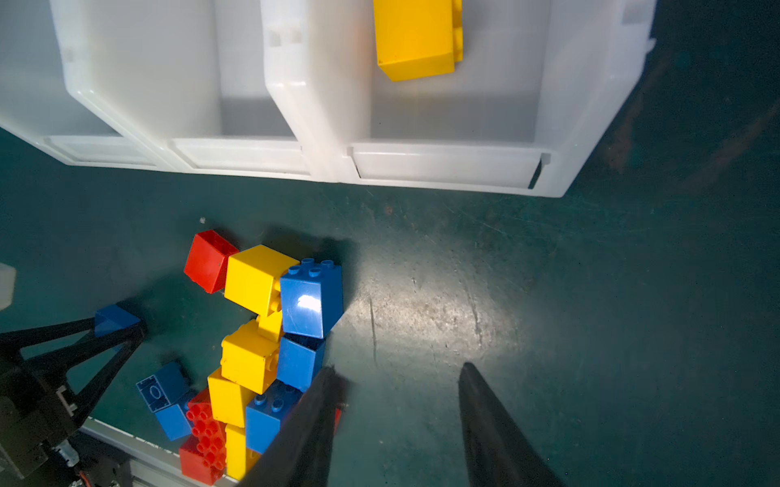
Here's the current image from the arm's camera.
From the camera's perspective, does the hand sit right or left of the blue lego located at (313, 293)?
(a) right
(b) left
(a)
To reach where the yellow lego located at (418, 27) sits, must the blue brick located at (163, 388) move closer to the camera or farther from the camera?
(a) closer
(b) farther
(a)
The yellow lego located at (418, 27) is fixed in place; which horizontal direction should the blue brick located at (163, 388) be shifted to reach it?
(a) left
(b) right
(b)
Is advancing the gripper 0.2 m too little to take its fingertips up to the blue lego located at (313, 293)?
(a) No
(b) Yes
(a)
